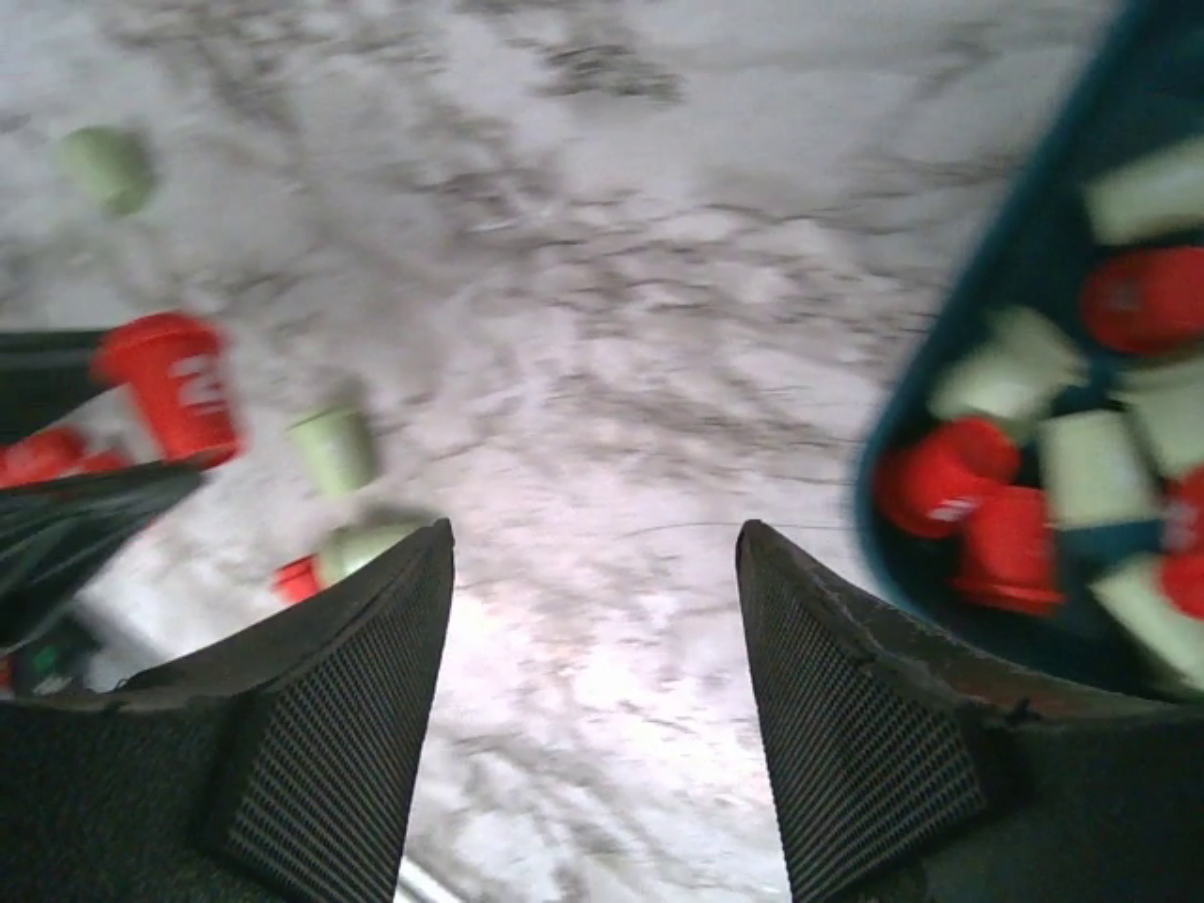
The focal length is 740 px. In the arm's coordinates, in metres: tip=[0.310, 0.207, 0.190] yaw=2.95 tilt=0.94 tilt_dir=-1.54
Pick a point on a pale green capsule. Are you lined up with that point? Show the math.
Pale green capsule: pixel (106, 160)
Going straight down, the gripper lands at: (717, 507)
Gap right in the image ≈ -0.321 m
Gap up in the image ≈ 0.184 m
Image right, in the arm's axes = (cos(yaw), sin(yaw)) = (cos(2.95), sin(2.95)) = (-0.982, 0.190)
Image up, in the arm's axes = (-sin(yaw), cos(yaw)) = (-0.190, -0.982)
Move = gap right × image right + gap up × image up = -0.321 × (-0.982, 0.190) + 0.184 × (-0.190, -0.982) = (0.280, -0.242) m
Goal = tip + move = (0.310, 0.207) + (0.280, -0.242) = (0.590, -0.035) m
Length of the move = √(0.280² + (-0.242)²) = 0.370 m
Lined up (within 0.02 m)? 0.370 ≥ 0.02, so no
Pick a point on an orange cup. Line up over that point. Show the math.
Orange cup: pixel (164, 356)
Going straight down, the gripper lands at: (717, 507)
Gap right in the image ≈ -0.140 m
Gap up in the image ≈ 0.049 m
Image right, in the arm's axes = (cos(yaw), sin(yaw)) = (cos(2.95), sin(2.95)) = (-0.982, 0.190)
Image up, in the arm's axes = (-sin(yaw), cos(yaw)) = (-0.190, -0.982)
Move = gap right × image right + gap up × image up = -0.140 × (-0.982, 0.190) + 0.049 × (-0.190, -0.982) = (0.128, -0.075) m
Goal = tip + move = (0.310, 0.207) + (0.128, -0.075) = (0.438, 0.132) m
Length of the move = √(0.128² + (-0.075)²) = 0.148 m
Lined up to begin with (within 0.02 m)? 0.148 ≥ 0.02, so no
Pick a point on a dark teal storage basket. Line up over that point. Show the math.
Dark teal storage basket: pixel (1139, 98)
Going straight down, the gripper lands at: (717, 507)
Gap right in the image ≈ 0.155 m
Gap up in the image ≈ 0.146 m
Image right, in the arm's axes = (cos(yaw), sin(yaw)) = (cos(2.95), sin(2.95)) = (-0.982, 0.190)
Image up, in the arm's axes = (-sin(yaw), cos(yaw)) = (-0.190, -0.982)
Move = gap right × image right + gap up × image up = 0.155 × (-0.982, 0.190) + 0.146 × (-0.190, -0.982) = (-0.180, -0.114) m
Goal = tip + move = (0.310, 0.207) + (-0.180, -0.114) = (0.130, 0.093) m
Length of the move = √((-0.180)² + (-0.114)²) = 0.213 m
Lined up to begin with (within 0.02 m)? 0.213 ≥ 0.02, so no
